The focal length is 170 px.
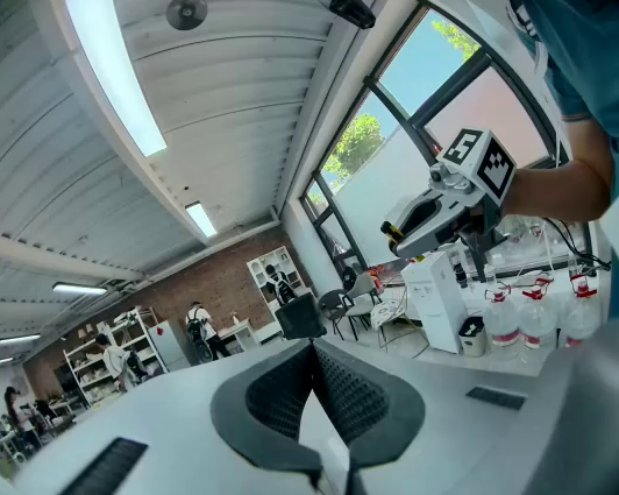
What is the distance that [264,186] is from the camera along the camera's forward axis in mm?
3443

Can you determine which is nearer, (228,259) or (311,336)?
(311,336)

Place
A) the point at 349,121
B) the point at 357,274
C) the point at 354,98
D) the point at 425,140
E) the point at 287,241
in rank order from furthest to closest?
the point at 287,241, the point at 357,274, the point at 349,121, the point at 354,98, the point at 425,140

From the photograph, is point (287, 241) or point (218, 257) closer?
point (218, 257)

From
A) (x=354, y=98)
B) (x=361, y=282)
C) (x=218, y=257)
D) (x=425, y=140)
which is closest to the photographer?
(x=425, y=140)

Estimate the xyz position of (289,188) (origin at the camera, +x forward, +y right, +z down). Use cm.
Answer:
(357.1, -42.6, -124.6)

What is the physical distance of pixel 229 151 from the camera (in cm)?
207.0

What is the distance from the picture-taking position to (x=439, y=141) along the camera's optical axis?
50.71 inches

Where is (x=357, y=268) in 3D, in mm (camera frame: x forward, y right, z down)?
(3397, 961, 415)

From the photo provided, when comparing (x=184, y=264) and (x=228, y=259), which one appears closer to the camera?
(x=184, y=264)

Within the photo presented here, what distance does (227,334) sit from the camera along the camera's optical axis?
135.35 inches

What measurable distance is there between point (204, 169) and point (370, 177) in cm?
225.8

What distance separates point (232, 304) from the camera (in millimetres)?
4123

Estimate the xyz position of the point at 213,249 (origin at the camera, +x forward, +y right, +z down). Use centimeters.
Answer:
(395.1, -232.3, 4.3)

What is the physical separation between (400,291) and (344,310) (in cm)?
91.5

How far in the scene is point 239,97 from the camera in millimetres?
1415

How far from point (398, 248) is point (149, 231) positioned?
3.668 metres

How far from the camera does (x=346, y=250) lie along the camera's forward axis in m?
3.558

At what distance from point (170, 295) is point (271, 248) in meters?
2.940

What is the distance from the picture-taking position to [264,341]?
4.141 metres

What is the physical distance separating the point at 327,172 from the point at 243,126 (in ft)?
5.209

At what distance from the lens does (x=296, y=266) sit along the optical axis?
4.891 m

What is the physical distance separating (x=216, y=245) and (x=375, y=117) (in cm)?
398.7
